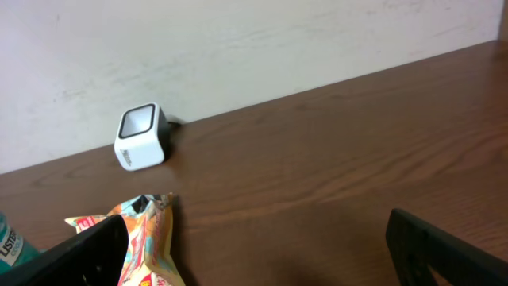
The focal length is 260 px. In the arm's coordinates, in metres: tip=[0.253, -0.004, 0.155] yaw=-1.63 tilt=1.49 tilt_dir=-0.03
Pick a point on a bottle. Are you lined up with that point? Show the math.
Bottle: at (18, 251)
Spot straight below the gripper: below the picture
Offset right in the picture ≈ -0.288 m
Offset up in the picture ≈ 0.115 m
Picture right, in the arm's axes = (cos(yaw), sin(yaw)) = (cos(-1.63), sin(-1.63)) = (-0.059, -0.998)
Picture up, in the arm's axes = (-sin(yaw), cos(yaw)) = (0.998, -0.059)
Move = offset right × picture right + offset up × picture up = -0.288 × (-0.059, -0.998) + 0.115 × (0.998, -0.059) = (0.132, 0.281) m
Target = tip + move = (0.253, -0.004) + (0.132, 0.281) = (0.385, 0.277) m
Length of the move = √(0.132² + 0.281²) = 0.310 m
Lined up (within 0.02 m)? 0.310 ≥ 0.02, so no
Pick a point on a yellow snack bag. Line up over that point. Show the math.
Yellow snack bag: at (148, 270)
Spot straight below the gripper: below the picture
Offset right in the picture ≈ -0.120 m
Offset up in the picture ≈ 0.071 m
Picture right, in the arm's axes = (cos(yaw), sin(yaw)) = (cos(-1.63), sin(-1.63)) = (-0.059, -0.998)
Picture up, in the arm's axes = (-sin(yaw), cos(yaw)) = (0.998, -0.059)
Move = offset right × picture right + offset up × picture up = -0.120 × (-0.059, -0.998) + 0.071 × (0.998, -0.059) = (0.078, 0.116) m
Target = tip + move = (0.253, -0.004) + (0.078, 0.116) = (0.331, 0.112) m
Length of the move = √(0.078² + 0.116²) = 0.140 m
Lined up to begin with (within 0.02 m)? 0.140 ≥ 0.02, so no
